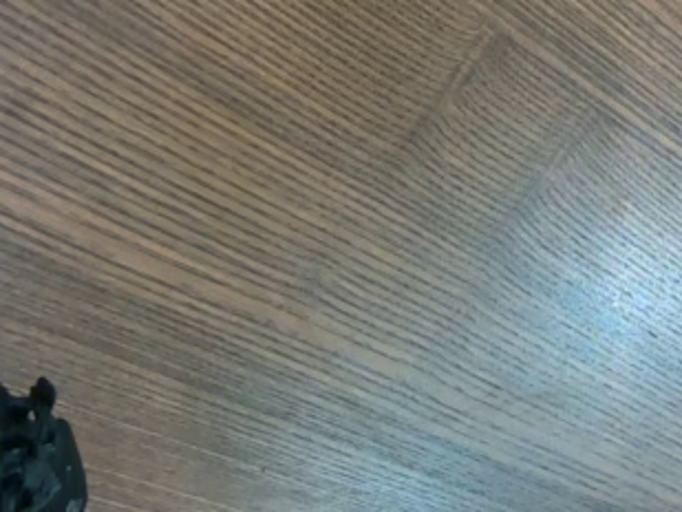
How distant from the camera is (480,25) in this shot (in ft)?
0.540

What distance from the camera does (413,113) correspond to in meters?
0.171

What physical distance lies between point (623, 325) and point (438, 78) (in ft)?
0.323

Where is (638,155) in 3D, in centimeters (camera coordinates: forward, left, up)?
(18.6, -8.2, 2.7)

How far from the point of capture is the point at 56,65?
0.510 ft

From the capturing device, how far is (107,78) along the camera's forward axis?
0.158m

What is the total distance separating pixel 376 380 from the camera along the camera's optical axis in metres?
0.203

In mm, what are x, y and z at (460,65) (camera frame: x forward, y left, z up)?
(168, -29, 46)

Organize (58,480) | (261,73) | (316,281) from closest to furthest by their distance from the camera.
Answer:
(58,480) < (261,73) < (316,281)

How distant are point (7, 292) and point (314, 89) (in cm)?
8.3

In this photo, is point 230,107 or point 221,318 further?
point 221,318

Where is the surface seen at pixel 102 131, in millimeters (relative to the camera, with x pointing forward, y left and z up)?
(163, 51, 27)

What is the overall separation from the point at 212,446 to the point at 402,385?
2.10 inches

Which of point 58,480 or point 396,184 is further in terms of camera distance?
point 396,184

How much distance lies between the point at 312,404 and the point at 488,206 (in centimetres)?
7.3

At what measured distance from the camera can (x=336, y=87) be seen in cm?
16.6

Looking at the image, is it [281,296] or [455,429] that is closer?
[281,296]

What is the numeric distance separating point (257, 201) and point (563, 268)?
8.7 cm

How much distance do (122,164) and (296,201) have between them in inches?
1.56

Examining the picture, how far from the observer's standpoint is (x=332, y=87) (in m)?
0.166

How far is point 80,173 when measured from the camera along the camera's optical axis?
16.6cm

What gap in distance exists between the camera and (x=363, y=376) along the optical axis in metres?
0.201

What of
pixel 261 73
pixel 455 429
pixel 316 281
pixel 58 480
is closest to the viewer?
pixel 58 480
